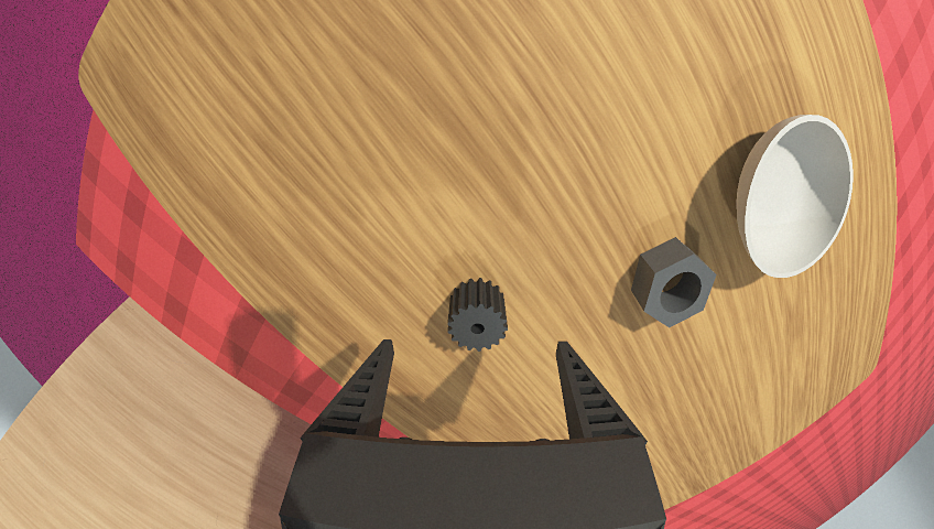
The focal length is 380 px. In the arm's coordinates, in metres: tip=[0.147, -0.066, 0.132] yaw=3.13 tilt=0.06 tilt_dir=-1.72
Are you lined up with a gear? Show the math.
Gear: pixel (475, 310)
Going straight down, the gripper lands at: (474, 280)
Gap right in the image ≈ 0.000 m
Gap up in the image ≈ -0.002 m
Image right, in the arm's axes = (cos(yaw), sin(yaw)) = (cos(3.13), sin(3.13)) = (-1.000, 0.012)
Image up, in the arm's axes = (-sin(yaw), cos(yaw)) = (-0.012, -1.000)
Move = gap right * image right + gap up * image up = 0.000 * (-1.000, 0.012) + (-0.002) * (-0.012, -1.000) = (0.000, 0.002) m
Goal = tip + move = (0.147, -0.066) + (0.000, 0.002) = (0.147, -0.064) m
Distance to move = sqrt(0.000^2 + 0.002^2) = 0.002 m
Lined up (within 0.02 m)? 0.002 < 0.02, so yes
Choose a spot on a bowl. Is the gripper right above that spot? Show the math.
Bowl: pixel (794, 194)
Going straight down, the gripper lands at: (474, 280)
Gap right in the image ≈ 0.186 m
Gap up in the image ≈ 0.058 m
Image right, in the arm's axes = (cos(yaw), sin(yaw)) = (cos(3.13), sin(3.13)) = (-1.000, 0.012)
Image up, in the arm's axes = (-sin(yaw), cos(yaw)) = (-0.012, -1.000)
Move = gap right * image right + gap up * image up = 0.186 * (-1.000, 0.012) + 0.058 * (-0.012, -1.000) = (-0.187, -0.056) m
Goal = tip + move = (0.147, -0.066) + (-0.187, -0.056) = (-0.040, -0.122) m
Distance to move = sqrt((-0.187)^2 + (-0.056)^2) = 0.195 m
Lined up (within 0.02 m)? 0.195 >= 0.02, so no
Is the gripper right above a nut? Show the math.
Nut: pixel (680, 295)
Going straight down, the gripper lands at: (474, 280)
Gap right in the image ≈ 0.113 m
Gap up in the image ≈ -0.005 m
Image right, in the arm's axes = (cos(yaw), sin(yaw)) = (cos(3.13), sin(3.13)) = (-1.000, 0.012)
Image up, in the arm's axes = (-sin(yaw), cos(yaw)) = (-0.012, -1.000)
Move = gap right * image right + gap up * image up = 0.113 * (-1.000, 0.012) + (-0.005) * (-0.012, -1.000) = (-0.113, 0.006) m
Goal = tip + move = (0.147, -0.066) + (-0.113, 0.006) = (0.034, -0.060) m
Distance to move = sqrt((-0.113)^2 + 0.006^2) = 0.113 m
Lined up (within 0.02 m)? 0.113 >= 0.02, so no
